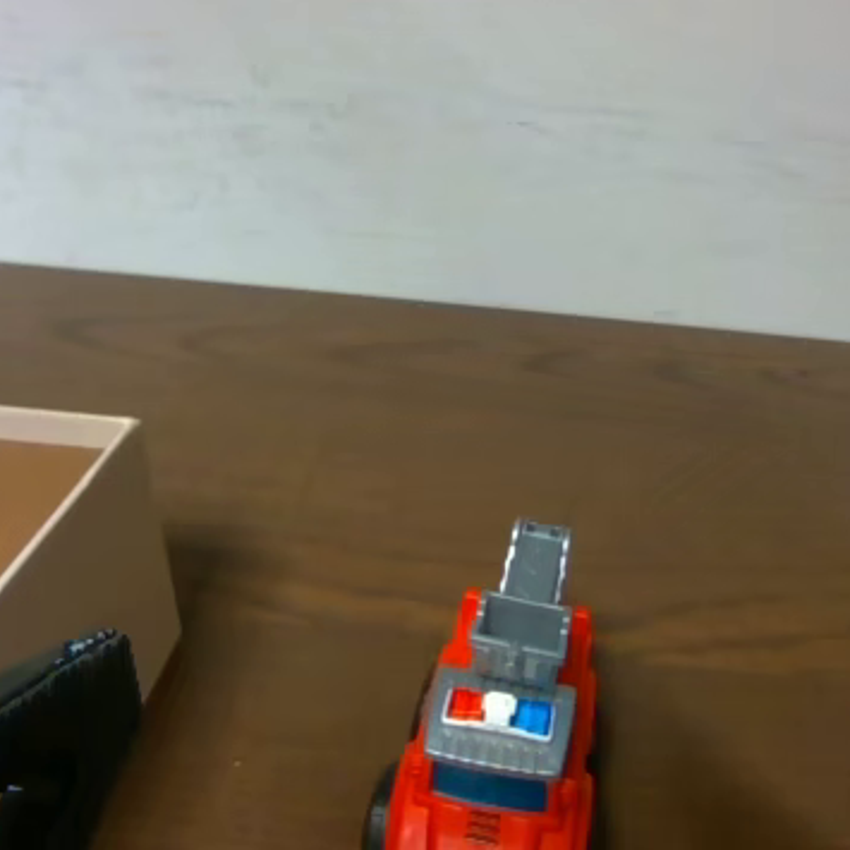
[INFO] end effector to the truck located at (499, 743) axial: 8.0 cm
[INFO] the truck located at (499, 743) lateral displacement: Right 0.1 cm
